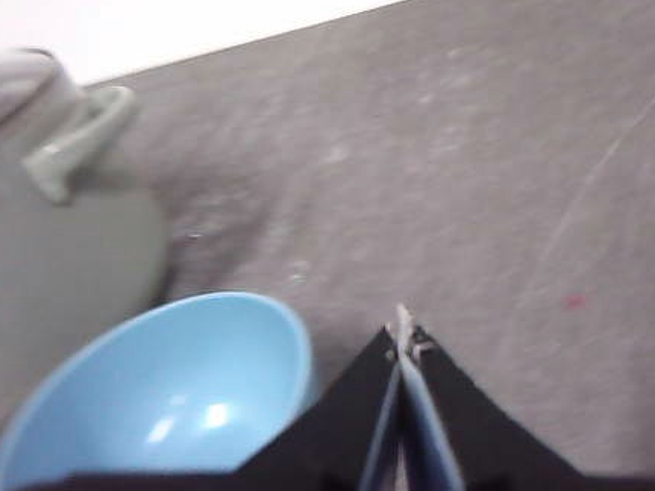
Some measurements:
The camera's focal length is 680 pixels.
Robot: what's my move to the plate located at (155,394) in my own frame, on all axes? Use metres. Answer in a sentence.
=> Relative to the jaws and in their own frame, the plate located at (155,394) is 0.106 meters to the left, 0.108 meters down and 0.130 meters forward.
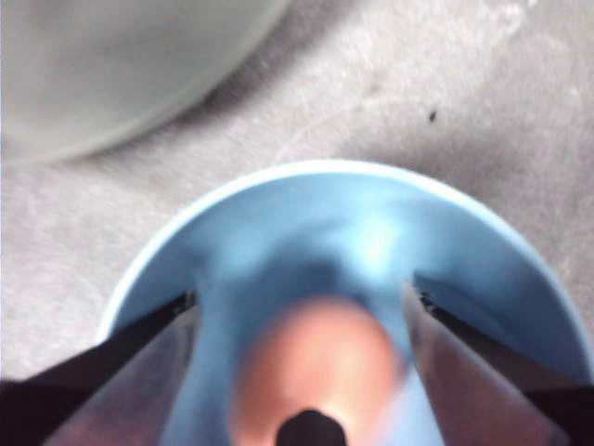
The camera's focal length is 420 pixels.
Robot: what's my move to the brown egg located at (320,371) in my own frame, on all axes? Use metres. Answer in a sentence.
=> Relative to the jaws and in their own frame, the brown egg located at (320,371) is 0.005 meters to the right, 0.009 meters down and 0.021 meters back.
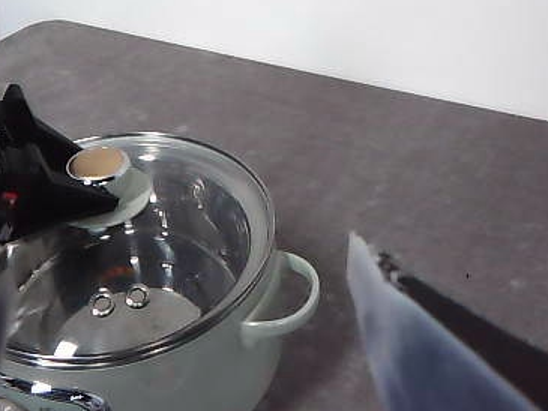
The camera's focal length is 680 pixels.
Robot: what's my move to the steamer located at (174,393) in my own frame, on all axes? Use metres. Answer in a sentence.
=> Relative to the jaws and in their own frame, the steamer located at (174,393) is 0.006 meters to the left, 0.219 meters down and 0.208 meters forward.
